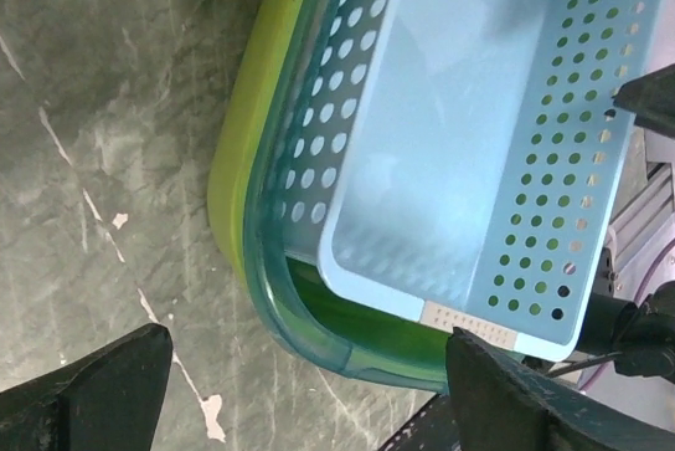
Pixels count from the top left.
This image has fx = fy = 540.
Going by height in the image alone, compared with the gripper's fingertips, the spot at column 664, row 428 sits lower.
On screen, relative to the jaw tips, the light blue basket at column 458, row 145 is higher.
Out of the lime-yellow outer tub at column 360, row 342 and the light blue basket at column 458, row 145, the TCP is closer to the lime-yellow outer tub.
